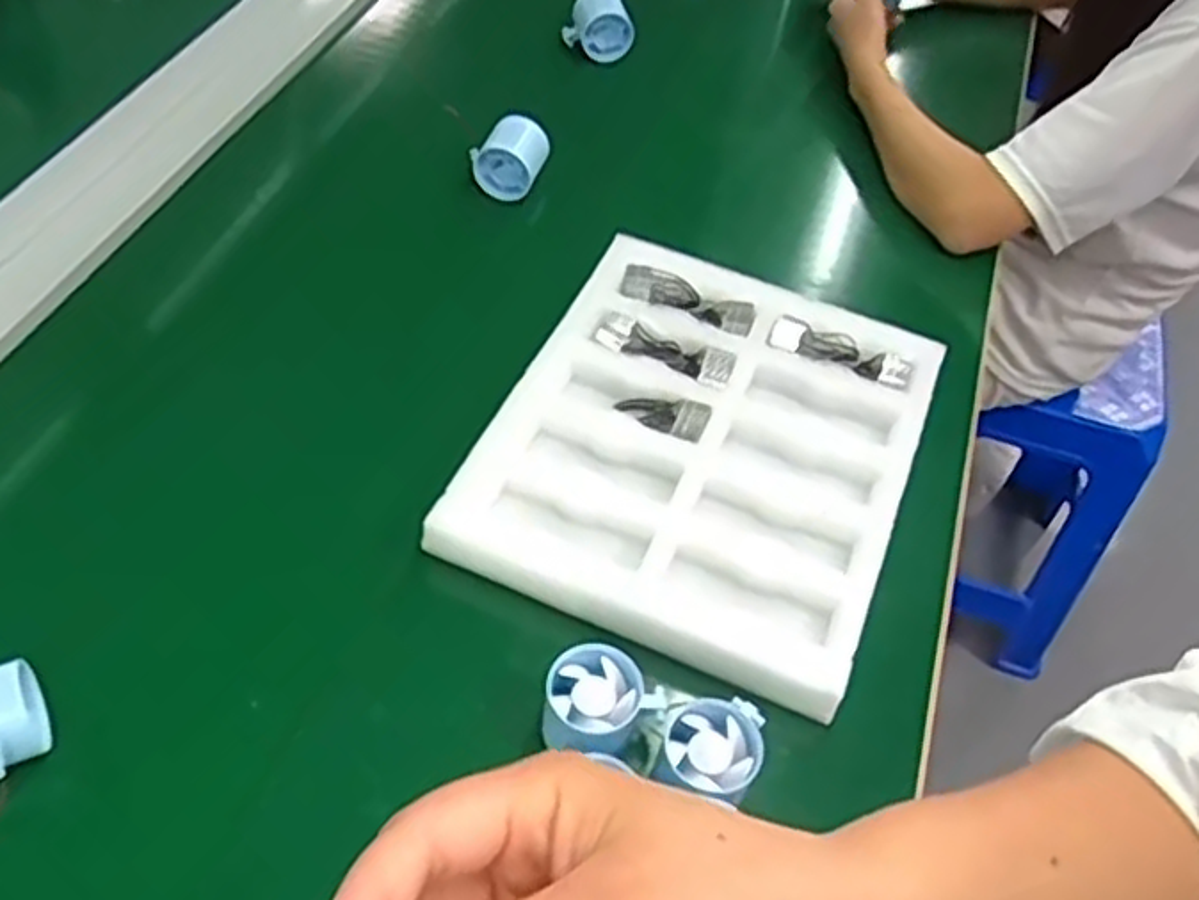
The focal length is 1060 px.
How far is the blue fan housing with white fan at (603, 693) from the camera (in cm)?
60.6
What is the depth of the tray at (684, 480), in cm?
74.7
